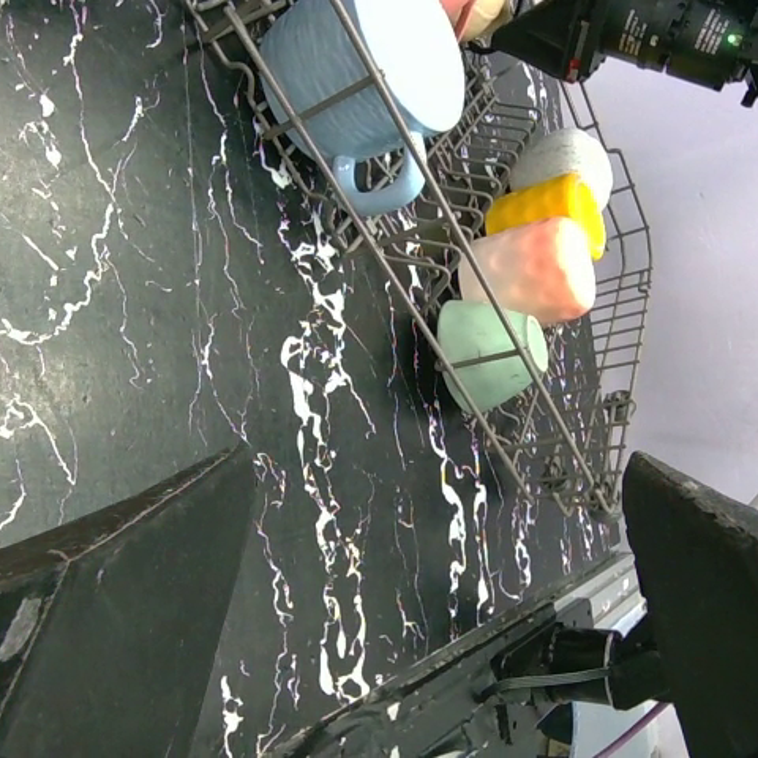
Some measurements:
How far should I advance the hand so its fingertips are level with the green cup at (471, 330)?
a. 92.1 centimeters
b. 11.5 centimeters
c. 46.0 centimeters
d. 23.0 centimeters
d
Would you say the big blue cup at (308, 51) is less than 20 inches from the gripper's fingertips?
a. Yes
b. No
a
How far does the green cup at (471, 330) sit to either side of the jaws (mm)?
Right 20 millimeters.
